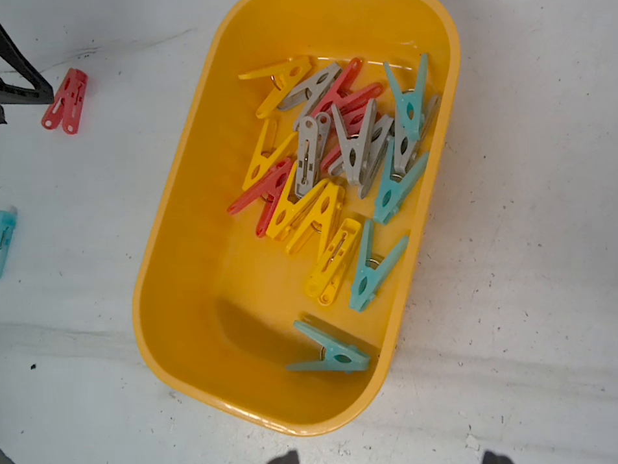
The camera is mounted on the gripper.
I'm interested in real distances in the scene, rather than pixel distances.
the spot at pixel (580, 58) / the spot at pixel (382, 405) distance: 25.0 cm
the spot at pixel (205, 146) / the spot at pixel (321, 151) distance: 7.7 cm
the spot at pixel (367, 215) / the spot at pixel (41, 246) distance: 29.4 cm
